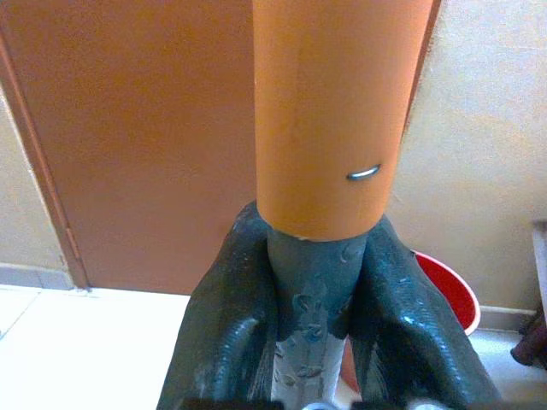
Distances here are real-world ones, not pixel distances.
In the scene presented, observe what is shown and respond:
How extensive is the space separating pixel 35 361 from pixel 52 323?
103 millimetres

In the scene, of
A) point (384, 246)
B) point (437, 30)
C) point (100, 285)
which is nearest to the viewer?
point (384, 246)

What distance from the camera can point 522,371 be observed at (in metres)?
0.892

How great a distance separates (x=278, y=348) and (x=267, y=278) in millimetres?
24

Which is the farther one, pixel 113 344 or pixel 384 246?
pixel 113 344

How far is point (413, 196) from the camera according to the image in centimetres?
83.0

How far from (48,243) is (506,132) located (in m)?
1.153

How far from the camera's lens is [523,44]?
0.627m

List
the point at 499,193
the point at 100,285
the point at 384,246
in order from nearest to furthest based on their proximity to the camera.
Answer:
1. the point at 384,246
2. the point at 499,193
3. the point at 100,285

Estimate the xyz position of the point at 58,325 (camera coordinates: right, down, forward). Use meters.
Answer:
(-0.589, 0.327, 0.941)

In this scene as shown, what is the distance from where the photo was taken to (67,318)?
957mm

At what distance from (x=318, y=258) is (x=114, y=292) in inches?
43.53

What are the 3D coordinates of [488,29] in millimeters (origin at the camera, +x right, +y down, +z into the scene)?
(374, -311, 612)

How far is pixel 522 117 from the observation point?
0.709m

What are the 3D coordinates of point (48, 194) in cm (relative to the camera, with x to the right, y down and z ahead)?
(-54.7, -2.6, 83.5)

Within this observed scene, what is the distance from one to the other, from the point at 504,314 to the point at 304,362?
1127 millimetres

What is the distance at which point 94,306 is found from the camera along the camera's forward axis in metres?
0.990

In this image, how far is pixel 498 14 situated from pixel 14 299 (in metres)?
1.337

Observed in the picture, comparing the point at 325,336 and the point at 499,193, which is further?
the point at 499,193

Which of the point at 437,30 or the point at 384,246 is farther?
the point at 437,30

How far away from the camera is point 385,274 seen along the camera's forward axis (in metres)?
0.063

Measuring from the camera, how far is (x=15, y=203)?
87.5cm

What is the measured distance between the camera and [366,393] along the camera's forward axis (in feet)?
0.218
